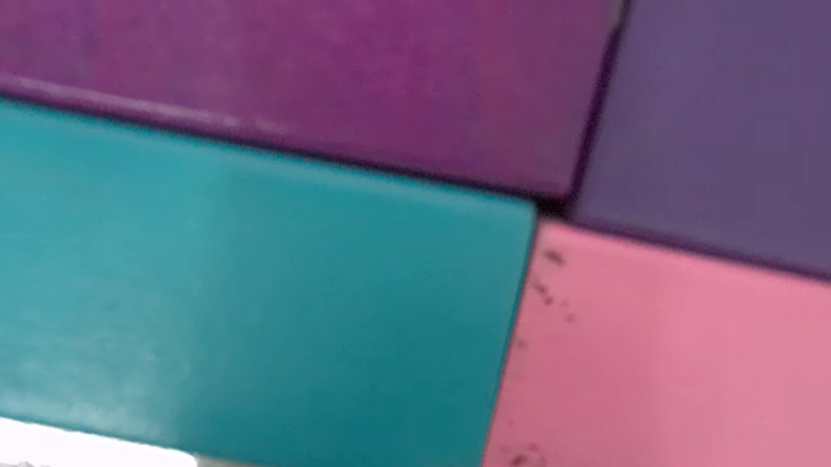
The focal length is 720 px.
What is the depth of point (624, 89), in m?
0.063
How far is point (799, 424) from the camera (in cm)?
7.1
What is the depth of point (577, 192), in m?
0.066
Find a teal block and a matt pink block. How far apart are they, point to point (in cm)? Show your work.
Teal block: pixel (230, 302), depth ≈ 6.9 cm
Matt pink block: pixel (736, 413), depth ≈ 7.1 cm
Difference in the image plane ≈ 5.1 cm
Depth difference = 7.1 - 6.9 = 0.2 cm
Straight-line distance = √(difference in the image plane² + depth difference²) = √(5.1² + 0.2²) = 5.1 cm
